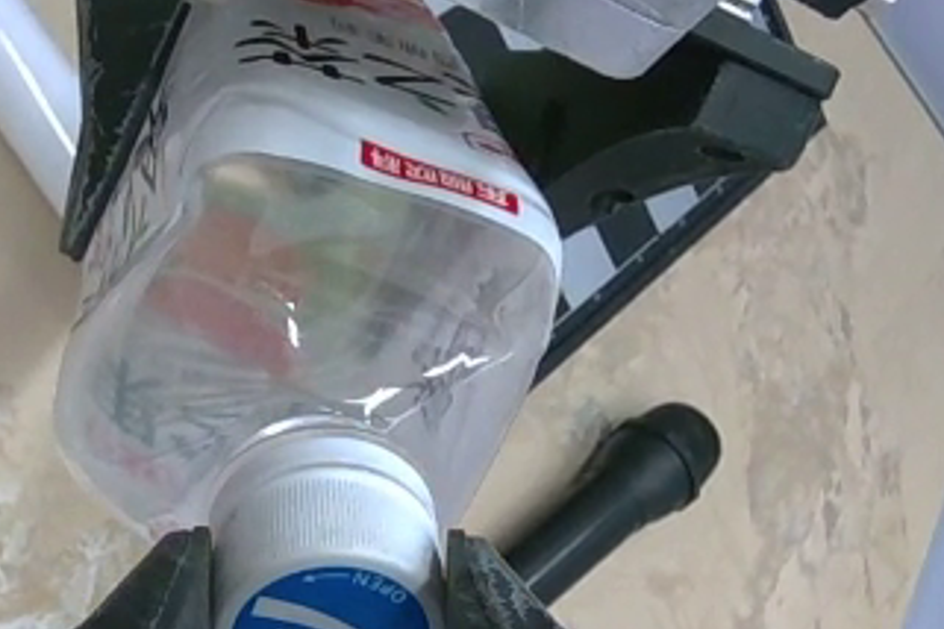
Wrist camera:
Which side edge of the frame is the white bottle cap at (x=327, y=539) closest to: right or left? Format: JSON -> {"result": "left"}
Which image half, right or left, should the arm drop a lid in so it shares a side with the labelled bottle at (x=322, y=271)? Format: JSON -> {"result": "left"}
